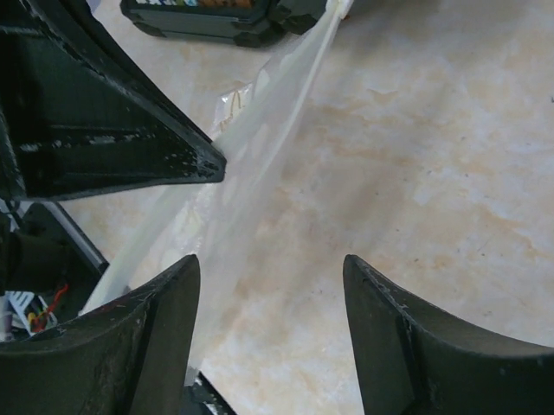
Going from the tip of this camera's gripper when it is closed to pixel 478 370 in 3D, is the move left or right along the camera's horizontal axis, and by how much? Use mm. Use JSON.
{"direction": "right", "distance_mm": 30}

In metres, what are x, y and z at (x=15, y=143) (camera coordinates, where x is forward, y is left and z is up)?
(0.133, 0.093, 0.023)

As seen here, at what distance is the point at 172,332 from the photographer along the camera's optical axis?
0.352 feet

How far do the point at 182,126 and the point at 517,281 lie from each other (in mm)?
254

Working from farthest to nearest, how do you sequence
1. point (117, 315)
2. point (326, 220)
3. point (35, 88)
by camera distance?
point (326, 220), point (35, 88), point (117, 315)

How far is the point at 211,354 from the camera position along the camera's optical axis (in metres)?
0.347

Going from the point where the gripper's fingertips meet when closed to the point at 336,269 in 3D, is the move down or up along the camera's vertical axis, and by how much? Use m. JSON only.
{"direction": "down", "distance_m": 0.031}

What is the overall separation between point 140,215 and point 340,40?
284mm

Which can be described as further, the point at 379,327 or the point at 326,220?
the point at 326,220

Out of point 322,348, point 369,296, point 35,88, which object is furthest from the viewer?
point 322,348

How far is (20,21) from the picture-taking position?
115mm

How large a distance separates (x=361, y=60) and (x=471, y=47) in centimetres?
9.5

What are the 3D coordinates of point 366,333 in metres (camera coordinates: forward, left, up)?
(0.110, -0.027, -0.037)

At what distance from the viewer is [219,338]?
0.347 metres

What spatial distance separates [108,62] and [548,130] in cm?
30.4

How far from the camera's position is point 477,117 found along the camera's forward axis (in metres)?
0.303

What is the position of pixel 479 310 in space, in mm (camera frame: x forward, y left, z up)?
(269, -148, -76)

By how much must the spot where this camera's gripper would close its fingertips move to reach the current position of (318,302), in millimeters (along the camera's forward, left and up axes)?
(170, -37, -59)

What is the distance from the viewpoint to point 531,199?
10.76 inches

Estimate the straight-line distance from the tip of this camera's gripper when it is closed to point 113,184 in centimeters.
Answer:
7.3

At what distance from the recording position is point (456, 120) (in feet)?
1.012

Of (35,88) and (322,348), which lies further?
(322,348)

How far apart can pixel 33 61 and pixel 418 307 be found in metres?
0.143

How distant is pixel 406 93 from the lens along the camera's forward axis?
33.2 centimetres

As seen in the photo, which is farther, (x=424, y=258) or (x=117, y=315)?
(x=424, y=258)

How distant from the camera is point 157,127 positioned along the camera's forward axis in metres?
0.149

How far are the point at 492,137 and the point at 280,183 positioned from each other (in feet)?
0.601
